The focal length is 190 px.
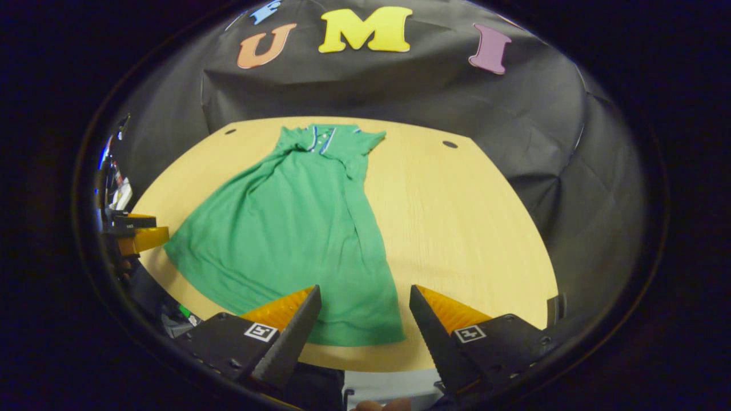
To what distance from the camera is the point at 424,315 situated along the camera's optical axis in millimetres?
111

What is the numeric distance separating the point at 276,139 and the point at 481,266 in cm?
58.5

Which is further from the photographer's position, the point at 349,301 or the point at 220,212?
the point at 220,212

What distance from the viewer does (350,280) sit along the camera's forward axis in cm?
19.9

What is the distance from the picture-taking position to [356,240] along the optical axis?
235 mm

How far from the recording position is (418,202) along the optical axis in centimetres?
30.0

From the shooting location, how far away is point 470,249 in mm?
242

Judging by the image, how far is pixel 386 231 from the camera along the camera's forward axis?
0.26 m

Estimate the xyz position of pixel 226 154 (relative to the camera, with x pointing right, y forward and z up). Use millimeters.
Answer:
(-396, 401, 228)

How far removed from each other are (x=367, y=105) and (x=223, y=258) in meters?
0.72

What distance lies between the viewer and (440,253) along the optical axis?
236 millimetres

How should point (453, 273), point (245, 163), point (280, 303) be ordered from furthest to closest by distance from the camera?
point (245, 163) > point (453, 273) > point (280, 303)

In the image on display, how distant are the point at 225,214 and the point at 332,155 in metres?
0.26

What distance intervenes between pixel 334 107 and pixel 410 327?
81.4 centimetres

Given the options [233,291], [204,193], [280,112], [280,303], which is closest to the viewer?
[280,303]

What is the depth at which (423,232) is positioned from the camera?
258 millimetres

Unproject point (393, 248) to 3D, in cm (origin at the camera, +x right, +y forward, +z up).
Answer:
(4.0, 23.8, -3.6)

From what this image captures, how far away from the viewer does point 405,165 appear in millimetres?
378

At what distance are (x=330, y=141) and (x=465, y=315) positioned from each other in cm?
48.8

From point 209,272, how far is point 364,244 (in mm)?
216

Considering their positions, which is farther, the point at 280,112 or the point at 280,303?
the point at 280,112

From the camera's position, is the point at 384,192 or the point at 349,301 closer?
the point at 349,301

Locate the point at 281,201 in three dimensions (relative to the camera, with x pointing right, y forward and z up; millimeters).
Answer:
(-127, 273, 39)
